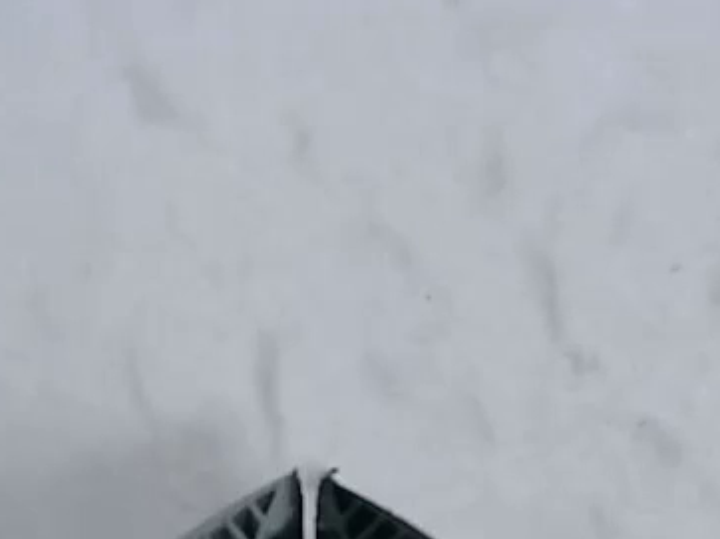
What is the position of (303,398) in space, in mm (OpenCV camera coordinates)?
(-9, 19, 134)

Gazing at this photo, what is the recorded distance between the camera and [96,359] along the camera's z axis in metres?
0.133

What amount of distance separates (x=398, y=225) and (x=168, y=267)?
35mm

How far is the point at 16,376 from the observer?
0.433 ft

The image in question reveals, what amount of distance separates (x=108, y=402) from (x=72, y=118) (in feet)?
0.140

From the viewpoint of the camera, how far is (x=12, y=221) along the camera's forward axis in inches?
5.29

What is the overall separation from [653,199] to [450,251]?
32mm

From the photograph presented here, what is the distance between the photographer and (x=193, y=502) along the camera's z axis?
0.131 m

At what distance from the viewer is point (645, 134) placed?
0.140 m

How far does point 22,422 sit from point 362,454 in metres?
0.051

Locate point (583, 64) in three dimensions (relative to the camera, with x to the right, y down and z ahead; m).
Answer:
(0.034, -0.031, 0.141)

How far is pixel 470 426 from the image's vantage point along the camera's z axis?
0.135 meters

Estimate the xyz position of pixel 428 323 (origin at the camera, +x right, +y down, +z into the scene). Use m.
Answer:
(0.010, 0.008, 0.136)

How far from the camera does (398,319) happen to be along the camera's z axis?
0.136m

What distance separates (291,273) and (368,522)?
41 mm

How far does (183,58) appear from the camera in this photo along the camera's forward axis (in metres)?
0.138

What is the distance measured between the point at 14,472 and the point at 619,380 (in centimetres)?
9.2

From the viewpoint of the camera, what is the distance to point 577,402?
13.6 cm
